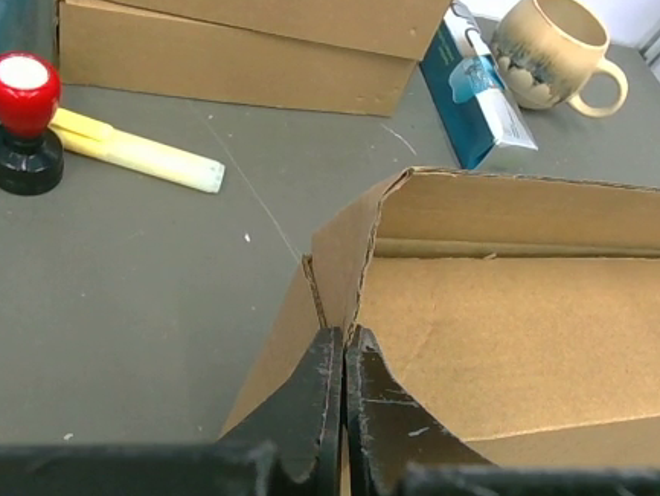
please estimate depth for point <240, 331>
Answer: about 34.9 cm
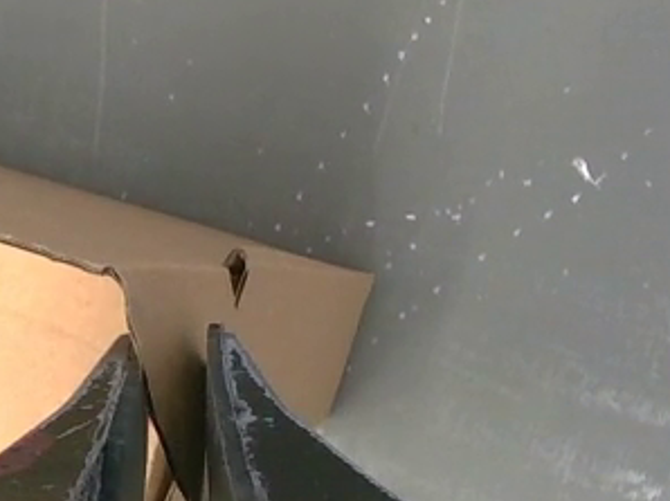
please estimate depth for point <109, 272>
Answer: about 16.2 cm
